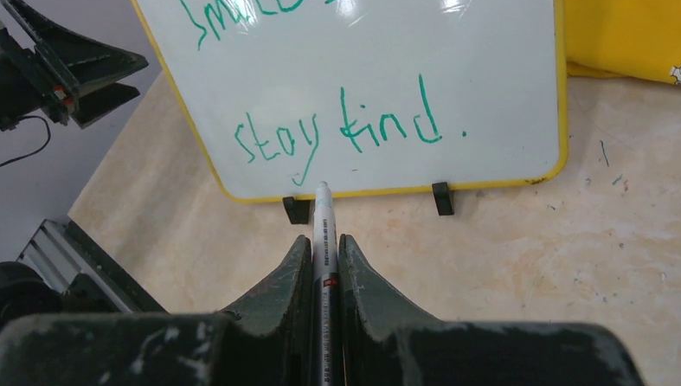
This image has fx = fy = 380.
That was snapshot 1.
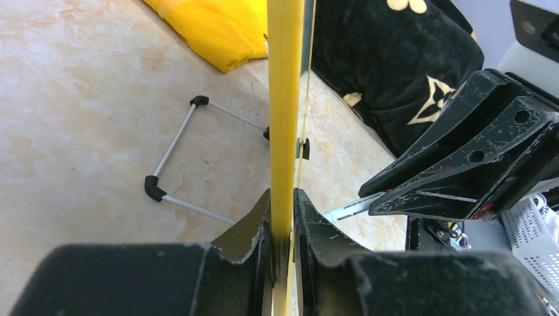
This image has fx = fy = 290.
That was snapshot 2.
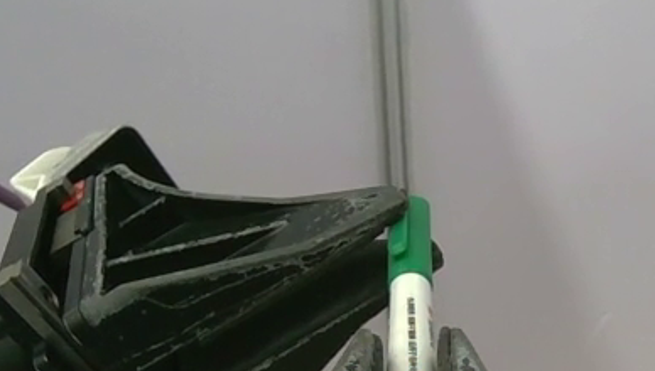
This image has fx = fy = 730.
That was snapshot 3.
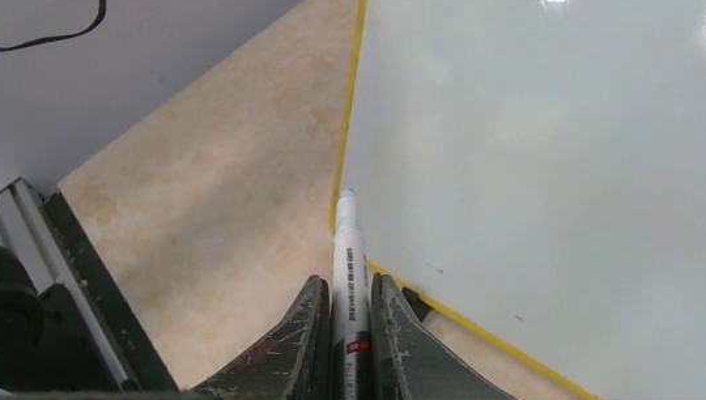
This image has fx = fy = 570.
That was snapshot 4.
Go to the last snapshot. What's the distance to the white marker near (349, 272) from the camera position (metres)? Roughly 0.143m from the viewpoint.
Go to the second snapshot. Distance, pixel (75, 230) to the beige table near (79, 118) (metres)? Close to 0.104m.
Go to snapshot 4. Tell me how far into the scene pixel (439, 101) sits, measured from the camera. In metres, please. It's 0.367m away.
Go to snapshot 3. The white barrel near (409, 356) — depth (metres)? 0.124m from the camera.
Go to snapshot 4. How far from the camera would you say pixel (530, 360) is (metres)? I'd estimate 0.367m.
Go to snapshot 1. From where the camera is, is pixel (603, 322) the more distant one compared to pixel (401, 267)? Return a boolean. False
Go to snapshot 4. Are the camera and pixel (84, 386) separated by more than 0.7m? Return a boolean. False
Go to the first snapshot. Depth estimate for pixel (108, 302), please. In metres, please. 0.512m or so.
